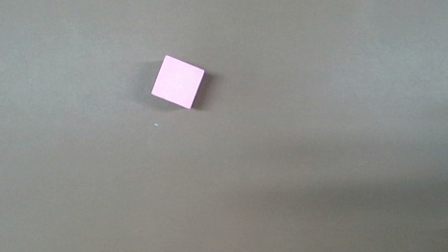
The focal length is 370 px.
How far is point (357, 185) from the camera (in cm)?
62.8
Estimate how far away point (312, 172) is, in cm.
62.3
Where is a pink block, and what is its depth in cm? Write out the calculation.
Pixel: (178, 80)
Edges: (158, 74), (196, 89)
Size in pixels = sqrt((196 - 158)^2 + (89 - 74)^2) = 41 px
True size ≈ 5.9 cm
Distance = focal length * true size / size in pixels = 370 * 5.9 / 41 = 53.2 cm
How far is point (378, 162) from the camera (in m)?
0.62
